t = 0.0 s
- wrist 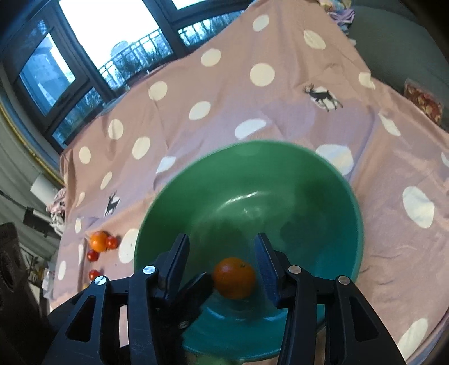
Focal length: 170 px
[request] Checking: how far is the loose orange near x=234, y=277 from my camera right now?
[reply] Approximately 14.3 cm
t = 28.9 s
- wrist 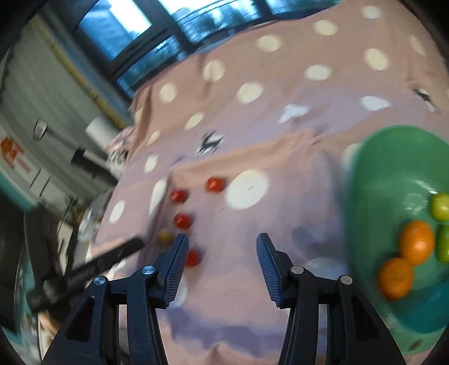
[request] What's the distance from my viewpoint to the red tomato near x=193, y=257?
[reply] Approximately 21.5 cm
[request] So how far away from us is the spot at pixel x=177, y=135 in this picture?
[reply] Approximately 50.1 cm
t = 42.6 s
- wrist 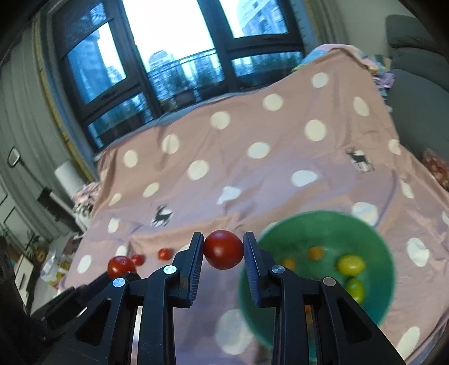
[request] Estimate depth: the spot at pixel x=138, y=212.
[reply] Approximately 50.3 cm
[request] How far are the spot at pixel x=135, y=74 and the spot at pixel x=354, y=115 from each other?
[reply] Approximately 124.1 cm
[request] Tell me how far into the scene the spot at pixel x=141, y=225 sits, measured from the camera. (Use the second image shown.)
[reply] Approximately 32.6 cm
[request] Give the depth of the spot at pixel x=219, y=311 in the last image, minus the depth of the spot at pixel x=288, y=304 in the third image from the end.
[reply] 14.9 cm
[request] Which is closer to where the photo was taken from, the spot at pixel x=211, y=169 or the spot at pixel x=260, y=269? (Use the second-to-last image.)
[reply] The spot at pixel x=260, y=269
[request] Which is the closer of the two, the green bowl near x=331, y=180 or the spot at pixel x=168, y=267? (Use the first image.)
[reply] The spot at pixel x=168, y=267
